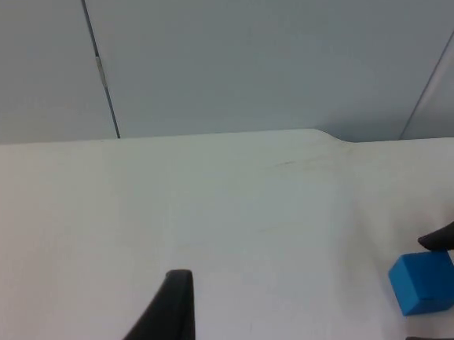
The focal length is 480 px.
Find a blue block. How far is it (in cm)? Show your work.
Pixel: (421, 277)
Endpoints: (419, 253), (426, 312)
Size in pixels = sqrt((426 - 419)**2 + (312 - 253)**2) = 59 px
Actual size ~ 5.9 cm
Distance = focal length * actual size / size in pixels = 480 * 5.9 / 59 = 48.0 cm
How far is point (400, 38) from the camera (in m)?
0.532
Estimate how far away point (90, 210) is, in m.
0.585
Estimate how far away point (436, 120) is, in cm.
65.9
